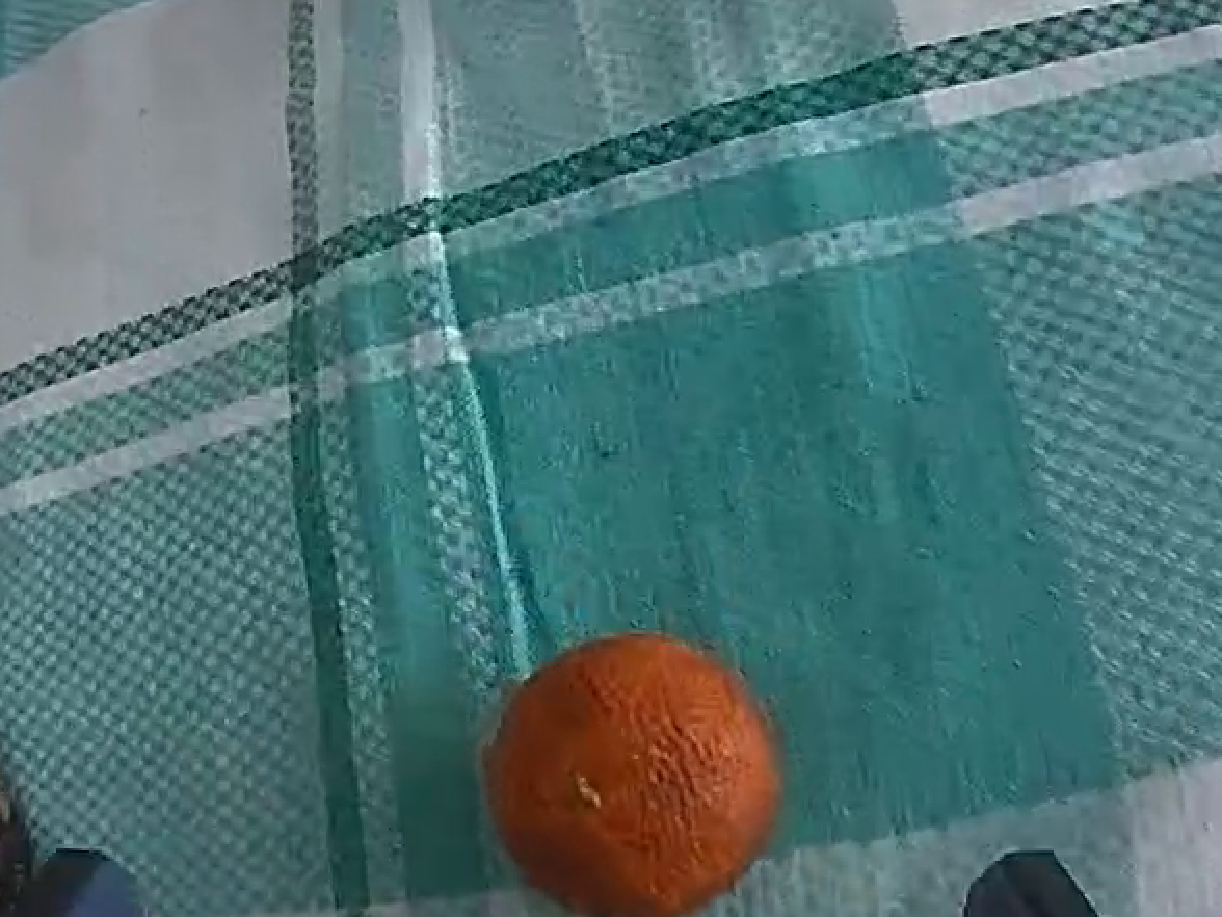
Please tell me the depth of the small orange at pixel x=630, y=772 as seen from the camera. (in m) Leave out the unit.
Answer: 0.131
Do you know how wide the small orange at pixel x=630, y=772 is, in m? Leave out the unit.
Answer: 0.031
